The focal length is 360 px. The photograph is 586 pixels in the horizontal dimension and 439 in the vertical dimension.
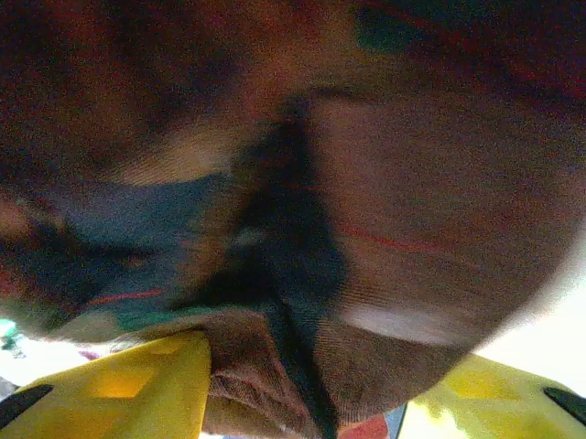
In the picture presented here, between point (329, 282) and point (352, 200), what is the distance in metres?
0.02

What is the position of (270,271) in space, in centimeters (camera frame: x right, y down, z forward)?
(-0.5, 1.3, 9.0)

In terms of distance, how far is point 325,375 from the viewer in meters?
0.09

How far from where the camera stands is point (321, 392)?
0.09 meters

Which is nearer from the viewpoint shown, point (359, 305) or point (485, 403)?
point (485, 403)

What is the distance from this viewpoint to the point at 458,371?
7.2 centimetres

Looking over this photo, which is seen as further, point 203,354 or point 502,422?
point 203,354

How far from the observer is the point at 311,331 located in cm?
8.7

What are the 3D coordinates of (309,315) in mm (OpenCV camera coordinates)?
(4, 23, 87)

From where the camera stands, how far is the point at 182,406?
0.07 meters

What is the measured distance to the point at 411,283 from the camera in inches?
3.13

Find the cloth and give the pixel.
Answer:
[412, 183]

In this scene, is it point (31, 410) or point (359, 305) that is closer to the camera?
point (31, 410)

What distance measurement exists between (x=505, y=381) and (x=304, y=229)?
0.05 m

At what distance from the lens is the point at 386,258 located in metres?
0.08

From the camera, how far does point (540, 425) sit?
0.184 ft
